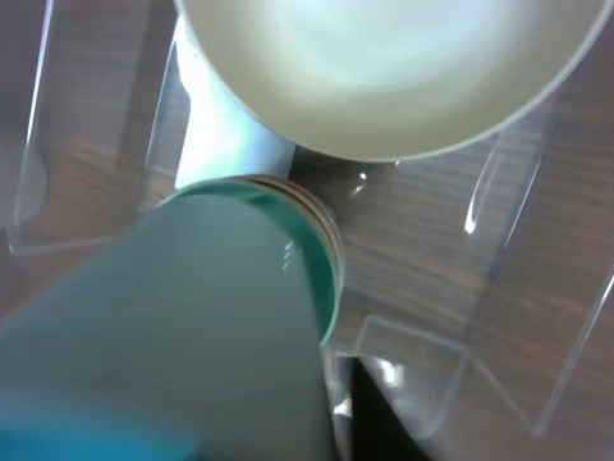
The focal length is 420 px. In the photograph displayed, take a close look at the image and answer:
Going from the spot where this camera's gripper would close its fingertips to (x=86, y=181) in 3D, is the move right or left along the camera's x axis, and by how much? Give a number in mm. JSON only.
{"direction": "left", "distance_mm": 154}

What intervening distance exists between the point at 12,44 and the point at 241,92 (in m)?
0.21

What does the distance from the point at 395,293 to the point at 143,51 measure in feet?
0.74

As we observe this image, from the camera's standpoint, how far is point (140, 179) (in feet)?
0.93

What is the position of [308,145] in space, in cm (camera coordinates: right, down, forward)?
(0.1, -3.4, 16.4)

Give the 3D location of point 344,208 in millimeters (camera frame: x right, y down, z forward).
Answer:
(24, -14, 265)

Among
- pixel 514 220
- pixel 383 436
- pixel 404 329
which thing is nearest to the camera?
pixel 383 436

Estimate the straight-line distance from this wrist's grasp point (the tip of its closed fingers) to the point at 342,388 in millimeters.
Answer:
207

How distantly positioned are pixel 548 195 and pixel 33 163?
1.119ft

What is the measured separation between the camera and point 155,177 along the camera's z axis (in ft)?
0.92

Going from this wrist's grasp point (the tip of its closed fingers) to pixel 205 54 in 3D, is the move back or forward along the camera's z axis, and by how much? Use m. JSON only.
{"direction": "forward", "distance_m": 0.069}

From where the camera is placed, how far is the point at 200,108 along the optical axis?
264 millimetres

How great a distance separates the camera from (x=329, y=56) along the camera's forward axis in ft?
0.71

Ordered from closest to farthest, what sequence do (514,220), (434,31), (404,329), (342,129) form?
1. (342,129)
2. (434,31)
3. (514,220)
4. (404,329)

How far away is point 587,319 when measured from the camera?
0.840 ft

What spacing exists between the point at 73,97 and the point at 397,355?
27.8cm

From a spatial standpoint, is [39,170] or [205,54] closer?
[205,54]

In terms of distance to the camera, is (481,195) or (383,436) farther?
(481,195)

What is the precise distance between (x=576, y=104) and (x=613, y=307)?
127 millimetres

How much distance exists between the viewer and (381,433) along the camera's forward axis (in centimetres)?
6.2

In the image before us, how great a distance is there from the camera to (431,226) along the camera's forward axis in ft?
0.85

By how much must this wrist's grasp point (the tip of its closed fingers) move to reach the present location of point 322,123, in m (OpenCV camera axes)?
(0.006, -0.082, 0.091)

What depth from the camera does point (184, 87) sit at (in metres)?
0.27

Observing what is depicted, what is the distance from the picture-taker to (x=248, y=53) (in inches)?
7.48

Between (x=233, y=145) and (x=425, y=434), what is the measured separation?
234 mm

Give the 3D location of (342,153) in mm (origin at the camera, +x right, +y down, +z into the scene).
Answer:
(14, -30, 162)
